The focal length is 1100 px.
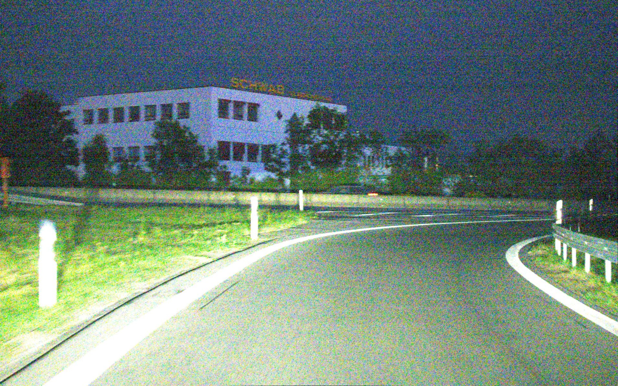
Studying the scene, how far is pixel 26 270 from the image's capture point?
1664cm

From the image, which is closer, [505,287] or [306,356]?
[306,356]

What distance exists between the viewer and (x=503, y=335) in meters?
11.3

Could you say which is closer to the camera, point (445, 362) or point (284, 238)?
point (445, 362)

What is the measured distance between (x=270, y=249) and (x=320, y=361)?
13603 mm

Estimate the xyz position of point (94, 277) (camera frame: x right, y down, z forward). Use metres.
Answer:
(-3.07, 1.27, 15.93)

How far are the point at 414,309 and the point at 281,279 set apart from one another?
377 centimetres

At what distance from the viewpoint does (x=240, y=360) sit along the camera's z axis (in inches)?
366

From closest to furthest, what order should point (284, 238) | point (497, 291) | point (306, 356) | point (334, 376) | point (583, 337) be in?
point (334, 376) < point (306, 356) < point (583, 337) < point (497, 291) < point (284, 238)

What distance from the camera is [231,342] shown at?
10.2m

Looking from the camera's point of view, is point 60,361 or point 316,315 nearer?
point 60,361

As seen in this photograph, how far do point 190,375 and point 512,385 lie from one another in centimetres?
248

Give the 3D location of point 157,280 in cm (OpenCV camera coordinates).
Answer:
(-218, 133, 1606)

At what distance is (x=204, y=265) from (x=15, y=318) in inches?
304

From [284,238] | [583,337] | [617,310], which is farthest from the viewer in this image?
[284,238]

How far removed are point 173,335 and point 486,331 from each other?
3.34 m

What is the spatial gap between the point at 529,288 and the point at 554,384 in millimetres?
8543

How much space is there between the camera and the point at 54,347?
32.4 ft

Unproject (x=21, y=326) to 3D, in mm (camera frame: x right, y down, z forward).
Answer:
(-2811, 1349, 10872)

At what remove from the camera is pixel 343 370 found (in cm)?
892

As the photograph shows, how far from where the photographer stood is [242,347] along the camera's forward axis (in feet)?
33.1

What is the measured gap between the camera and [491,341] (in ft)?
35.9

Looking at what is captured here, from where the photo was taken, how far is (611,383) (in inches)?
344
